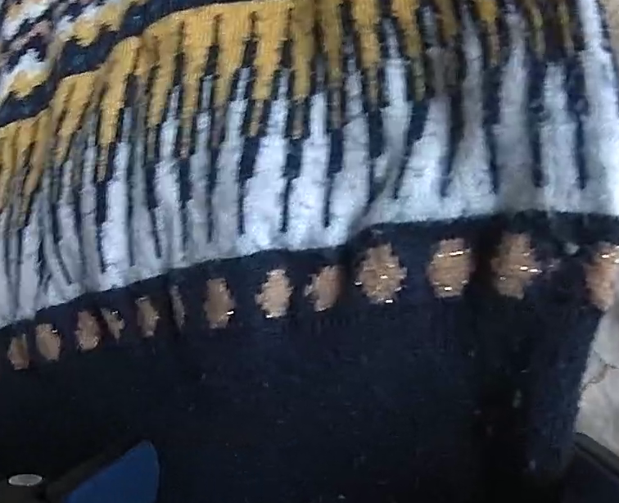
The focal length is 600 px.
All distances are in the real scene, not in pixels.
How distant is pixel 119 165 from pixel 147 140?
0.040 ft

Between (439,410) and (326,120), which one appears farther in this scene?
(326,120)

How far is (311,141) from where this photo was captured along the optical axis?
0.512 feet

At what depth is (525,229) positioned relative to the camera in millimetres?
122

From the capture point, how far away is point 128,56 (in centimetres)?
20.0

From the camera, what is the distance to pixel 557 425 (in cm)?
11.5

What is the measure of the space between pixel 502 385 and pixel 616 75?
0.071m

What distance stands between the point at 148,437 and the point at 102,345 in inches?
1.29

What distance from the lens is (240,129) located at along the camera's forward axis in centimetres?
16.5

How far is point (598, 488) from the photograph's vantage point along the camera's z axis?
0.094 metres

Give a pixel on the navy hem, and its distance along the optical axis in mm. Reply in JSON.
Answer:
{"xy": [353, 446], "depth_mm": 141}

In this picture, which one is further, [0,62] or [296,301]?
[0,62]

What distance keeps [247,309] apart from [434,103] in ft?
0.226

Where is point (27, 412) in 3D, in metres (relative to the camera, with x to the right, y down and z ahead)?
(-0.105, 0.057, 0.202)

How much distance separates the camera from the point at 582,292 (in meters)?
0.113

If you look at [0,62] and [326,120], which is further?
[0,62]

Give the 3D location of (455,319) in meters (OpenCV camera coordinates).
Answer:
(0.032, 0.015, 0.130)

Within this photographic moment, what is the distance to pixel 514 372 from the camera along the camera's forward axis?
121mm
